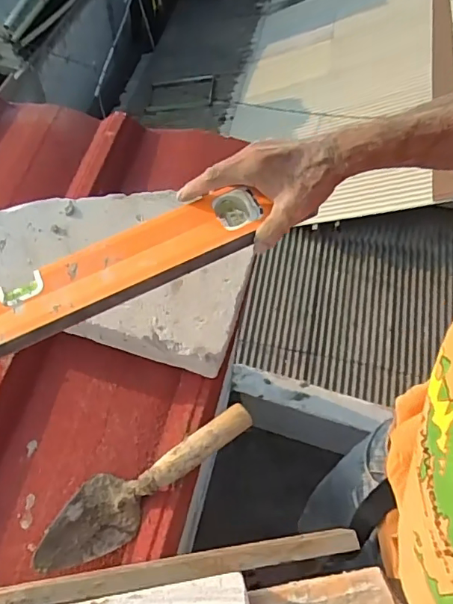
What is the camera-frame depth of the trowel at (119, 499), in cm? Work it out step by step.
Edge pixels: (58, 571), (235, 403)
Actual size across the line of sight ≈ 27.5 cm
Size in the image = √((235 − 58)² + (571 − 403)²) = 244 px
Focal length ≈ 490 px
Depth = focal length × actual size / size in the image = 490 × 27.5 / 244 = 55.2 cm
